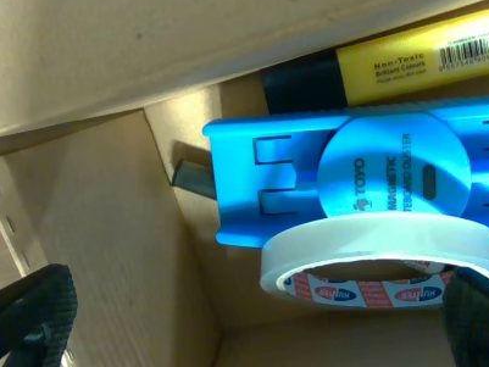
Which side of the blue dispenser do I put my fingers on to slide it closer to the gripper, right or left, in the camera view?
Right
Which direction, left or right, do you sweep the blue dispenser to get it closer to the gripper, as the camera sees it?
Left
